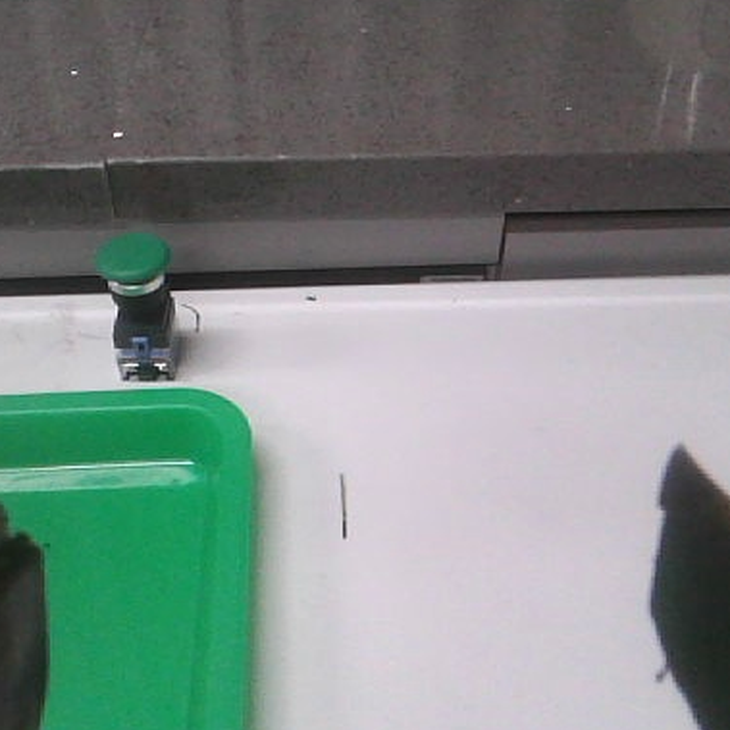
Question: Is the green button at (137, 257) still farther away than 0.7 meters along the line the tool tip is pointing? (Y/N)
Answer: N.

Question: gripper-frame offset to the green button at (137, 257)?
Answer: Left 0.099 meters; down 0.076 meters; forward 0.361 meters.

